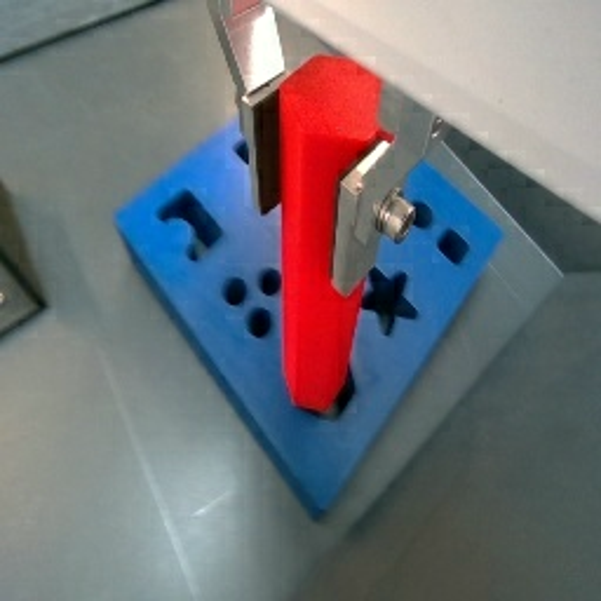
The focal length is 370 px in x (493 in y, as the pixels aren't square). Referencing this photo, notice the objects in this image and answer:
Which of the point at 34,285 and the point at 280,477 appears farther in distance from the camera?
the point at 34,285

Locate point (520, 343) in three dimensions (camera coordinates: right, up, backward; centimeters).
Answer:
(19.2, -2.8, -30.9)

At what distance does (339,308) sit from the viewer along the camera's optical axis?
0.580 ft

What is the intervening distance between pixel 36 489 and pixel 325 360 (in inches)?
8.65

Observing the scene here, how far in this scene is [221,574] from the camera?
0.244 m

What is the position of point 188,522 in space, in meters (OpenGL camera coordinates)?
(-0.073, -0.116, -0.254)

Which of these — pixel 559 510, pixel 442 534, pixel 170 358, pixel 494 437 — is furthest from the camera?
pixel 170 358

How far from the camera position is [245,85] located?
130mm

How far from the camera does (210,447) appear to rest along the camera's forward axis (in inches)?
10.79

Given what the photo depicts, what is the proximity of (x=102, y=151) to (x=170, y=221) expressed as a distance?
154 millimetres

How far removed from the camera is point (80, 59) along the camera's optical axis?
0.431m

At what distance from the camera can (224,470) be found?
0.268m

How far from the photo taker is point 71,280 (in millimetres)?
320

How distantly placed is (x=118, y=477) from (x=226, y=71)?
35.2 cm

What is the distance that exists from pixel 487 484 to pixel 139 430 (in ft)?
0.797

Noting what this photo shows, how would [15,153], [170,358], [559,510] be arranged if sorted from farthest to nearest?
[15,153] > [170,358] > [559,510]

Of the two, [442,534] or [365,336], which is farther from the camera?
[365,336]

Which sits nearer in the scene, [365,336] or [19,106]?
[365,336]

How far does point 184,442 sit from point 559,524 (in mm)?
237

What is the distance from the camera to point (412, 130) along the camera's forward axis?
0.098 meters

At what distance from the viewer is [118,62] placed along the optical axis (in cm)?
43.3

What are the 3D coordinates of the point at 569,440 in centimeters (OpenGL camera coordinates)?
(16.9, -6.4, -22.2)

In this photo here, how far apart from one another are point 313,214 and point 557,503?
0.185 metres
